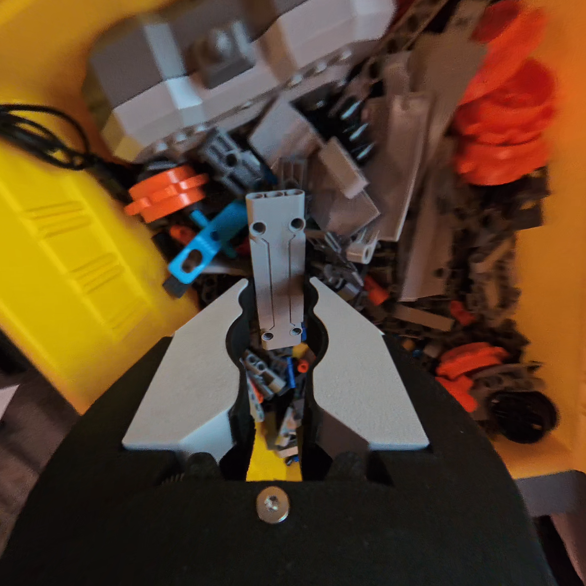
The z-distance from the camera to point <486, 363> is 0.173 metres.
The z-distance from the camera to point <326, 72> is 0.101 metres.
The z-distance from the camera to point <21, 415> is 1.200 metres.
The z-distance from the camera to point <581, 106> is 0.110 metres.
The z-distance from the camera to point <313, 190> is 0.128 metres.
The z-distance from the camera to point <153, 394> is 0.073 metres.
The distance between the lens and point <372, 205> is 0.122 metres.
